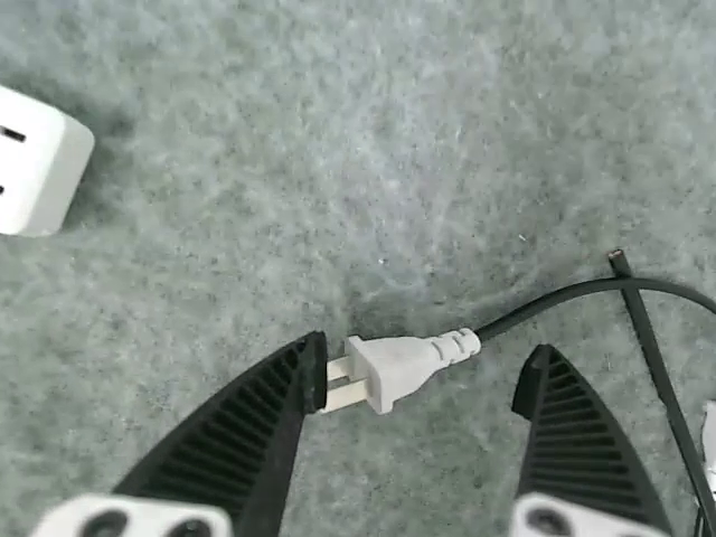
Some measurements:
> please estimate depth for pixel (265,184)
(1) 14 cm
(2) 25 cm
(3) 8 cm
1
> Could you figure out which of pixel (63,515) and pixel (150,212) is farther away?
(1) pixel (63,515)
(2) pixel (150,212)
2
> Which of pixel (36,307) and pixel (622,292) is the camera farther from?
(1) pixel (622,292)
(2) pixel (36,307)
1
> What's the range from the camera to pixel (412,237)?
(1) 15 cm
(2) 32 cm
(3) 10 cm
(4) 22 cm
1
